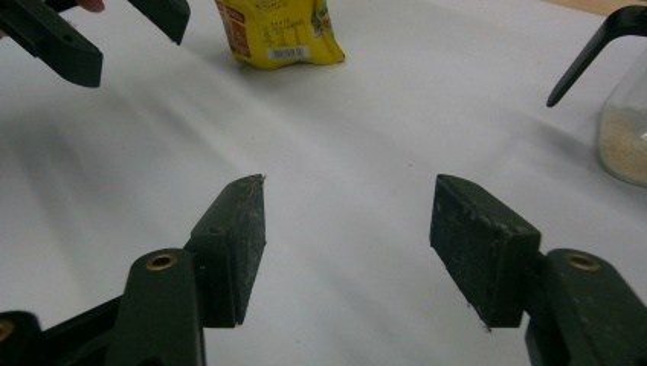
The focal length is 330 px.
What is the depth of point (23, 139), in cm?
27.1
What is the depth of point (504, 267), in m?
0.070
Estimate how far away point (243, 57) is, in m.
0.280
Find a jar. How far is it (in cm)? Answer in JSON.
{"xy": [626, 130], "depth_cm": 20.1}
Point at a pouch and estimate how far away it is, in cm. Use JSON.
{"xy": [278, 29], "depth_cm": 24.9}
